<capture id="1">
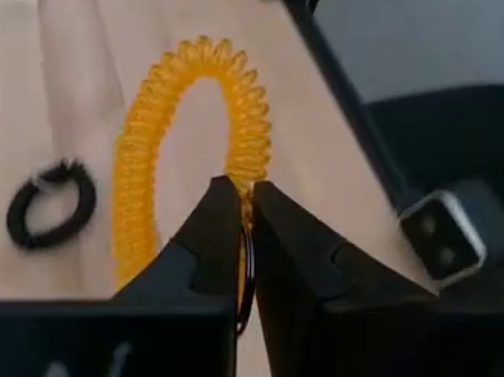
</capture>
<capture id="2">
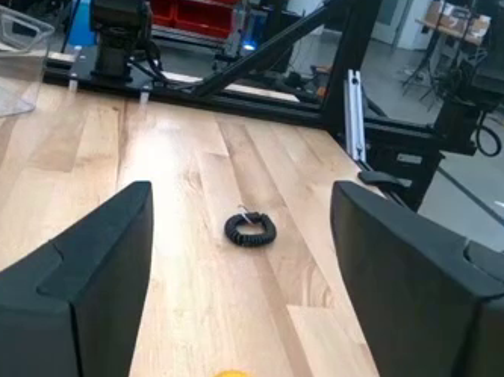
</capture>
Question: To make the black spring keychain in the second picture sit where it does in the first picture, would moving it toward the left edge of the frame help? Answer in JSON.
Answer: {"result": "yes"}

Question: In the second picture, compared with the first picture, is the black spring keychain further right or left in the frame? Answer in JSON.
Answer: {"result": "right"}

